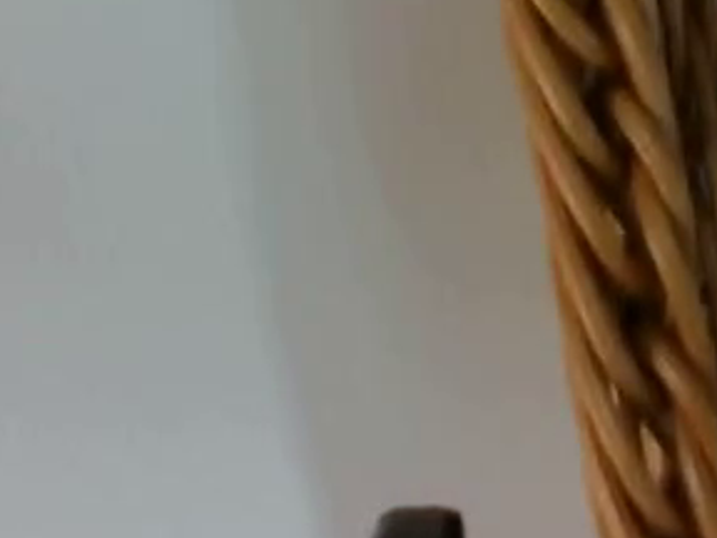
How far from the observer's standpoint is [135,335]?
210 mm

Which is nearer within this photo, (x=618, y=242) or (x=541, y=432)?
(x=618, y=242)

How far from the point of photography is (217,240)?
21.1cm

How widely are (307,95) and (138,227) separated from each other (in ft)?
0.10

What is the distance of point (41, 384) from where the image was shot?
20.9cm

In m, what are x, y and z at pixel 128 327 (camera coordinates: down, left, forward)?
(0.008, 0.031, 0.210)

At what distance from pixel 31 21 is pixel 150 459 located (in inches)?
2.38

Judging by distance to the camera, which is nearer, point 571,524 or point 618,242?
point 618,242

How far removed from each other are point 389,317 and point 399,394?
11mm

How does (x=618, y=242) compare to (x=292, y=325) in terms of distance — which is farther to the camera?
(x=292, y=325)

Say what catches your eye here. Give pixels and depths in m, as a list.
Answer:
- basket (576, 140): 0.149 m

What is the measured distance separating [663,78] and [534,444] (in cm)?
8.1

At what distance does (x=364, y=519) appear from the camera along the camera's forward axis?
215 mm

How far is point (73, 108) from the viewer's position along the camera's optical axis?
208 millimetres

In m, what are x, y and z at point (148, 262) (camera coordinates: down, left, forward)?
(-0.001, 0.028, 0.210)

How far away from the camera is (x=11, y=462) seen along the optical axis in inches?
8.21

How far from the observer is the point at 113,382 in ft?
0.69

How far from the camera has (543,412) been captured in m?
0.22
